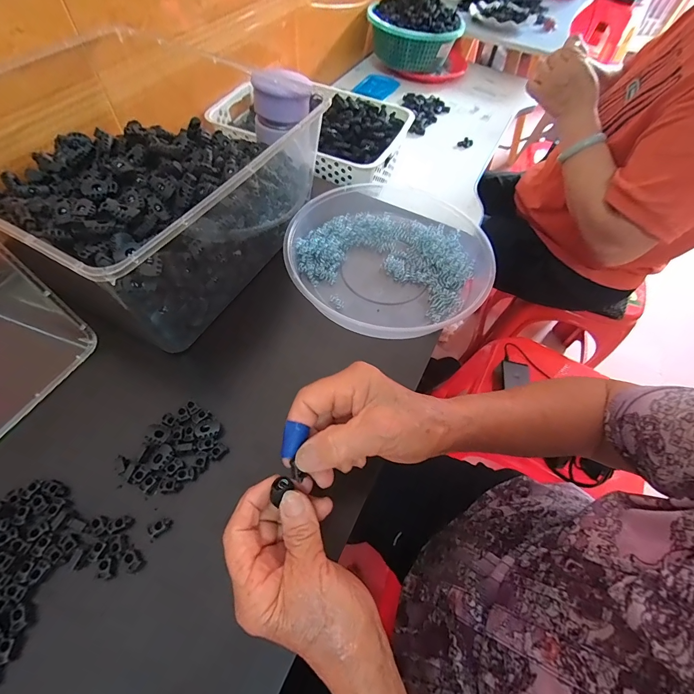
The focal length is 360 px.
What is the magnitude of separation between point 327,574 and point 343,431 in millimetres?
84

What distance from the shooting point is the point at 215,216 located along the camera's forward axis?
302mm

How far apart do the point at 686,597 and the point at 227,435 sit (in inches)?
12.55

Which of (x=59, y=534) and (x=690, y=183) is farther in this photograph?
(x=690, y=183)

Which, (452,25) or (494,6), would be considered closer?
(452,25)

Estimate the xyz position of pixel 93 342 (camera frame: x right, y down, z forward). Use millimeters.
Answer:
(-251, -4, 351)

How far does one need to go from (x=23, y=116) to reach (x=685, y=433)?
669mm

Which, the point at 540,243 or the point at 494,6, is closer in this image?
the point at 540,243

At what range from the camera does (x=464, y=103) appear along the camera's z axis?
35.37 inches

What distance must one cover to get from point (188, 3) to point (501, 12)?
3.109 ft

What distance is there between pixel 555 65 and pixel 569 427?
602 mm

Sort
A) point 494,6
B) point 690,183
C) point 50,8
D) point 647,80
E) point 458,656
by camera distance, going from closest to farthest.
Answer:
point 458,656, point 50,8, point 690,183, point 647,80, point 494,6

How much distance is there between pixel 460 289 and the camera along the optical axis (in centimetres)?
41.9

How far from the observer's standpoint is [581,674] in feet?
0.70

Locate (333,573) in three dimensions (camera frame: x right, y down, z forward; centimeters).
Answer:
(-0.8, 13.7, 21.6)

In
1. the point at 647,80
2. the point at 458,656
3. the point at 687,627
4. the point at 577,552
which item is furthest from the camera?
the point at 647,80

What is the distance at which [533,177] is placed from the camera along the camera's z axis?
78.3 centimetres

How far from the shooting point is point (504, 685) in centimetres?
24.1

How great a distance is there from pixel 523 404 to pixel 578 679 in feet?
0.56

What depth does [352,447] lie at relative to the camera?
0.22 m

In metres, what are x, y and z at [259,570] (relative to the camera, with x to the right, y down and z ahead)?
(-0.052, 0.133, 0.212)

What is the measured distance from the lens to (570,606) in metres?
0.23

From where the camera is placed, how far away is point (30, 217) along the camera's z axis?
0.29m
